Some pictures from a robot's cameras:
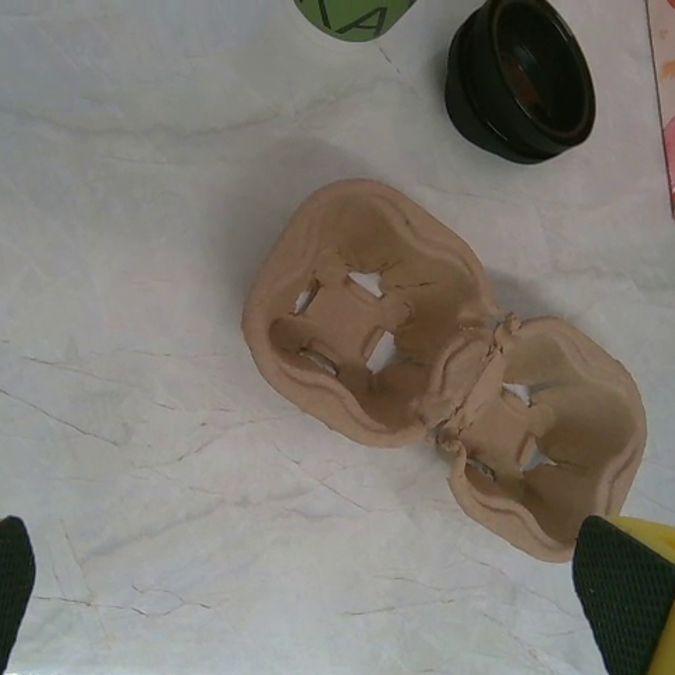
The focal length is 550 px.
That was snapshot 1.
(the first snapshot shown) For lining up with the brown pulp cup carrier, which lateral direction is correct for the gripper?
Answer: Right
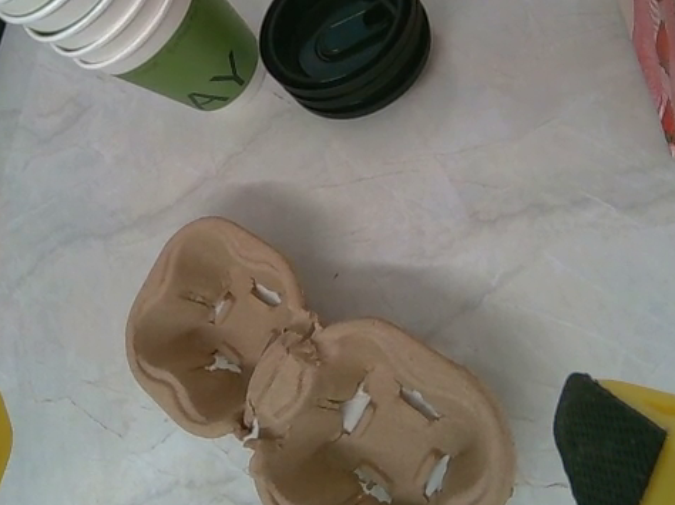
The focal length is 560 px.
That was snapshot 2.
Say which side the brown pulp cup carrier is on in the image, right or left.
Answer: Left
